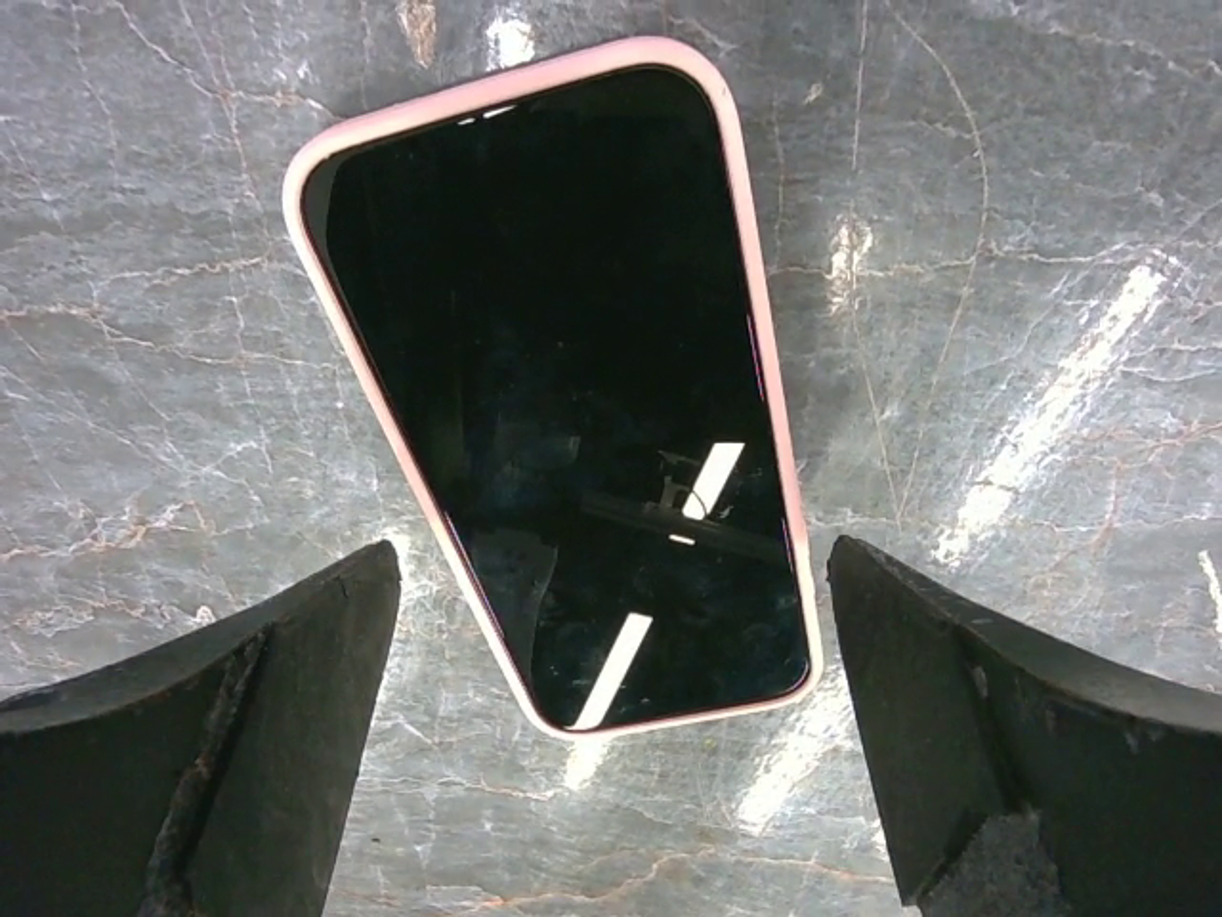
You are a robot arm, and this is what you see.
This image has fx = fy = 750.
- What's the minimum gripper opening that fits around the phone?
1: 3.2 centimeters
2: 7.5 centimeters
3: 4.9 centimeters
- 2
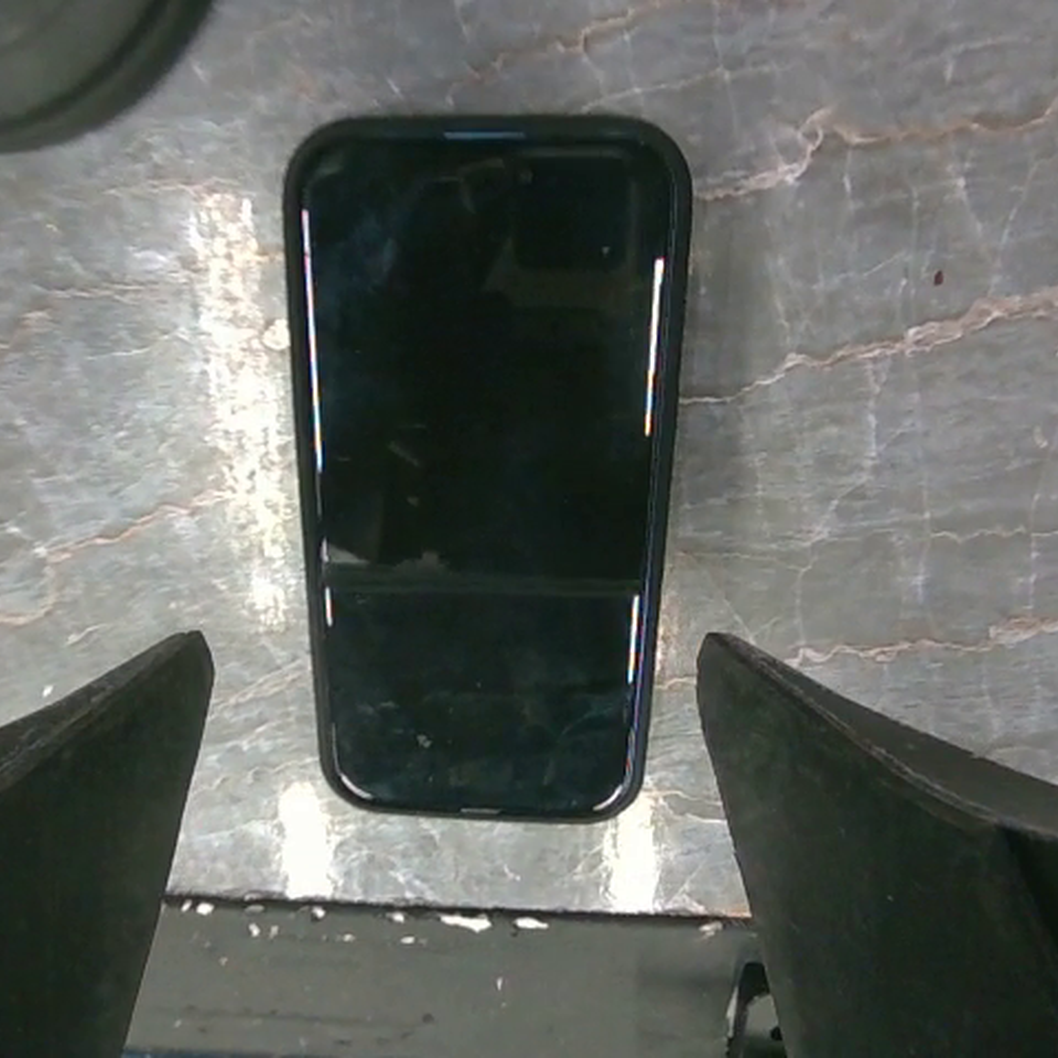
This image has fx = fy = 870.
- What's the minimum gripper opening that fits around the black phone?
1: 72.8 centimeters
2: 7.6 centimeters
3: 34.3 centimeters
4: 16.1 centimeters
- 2
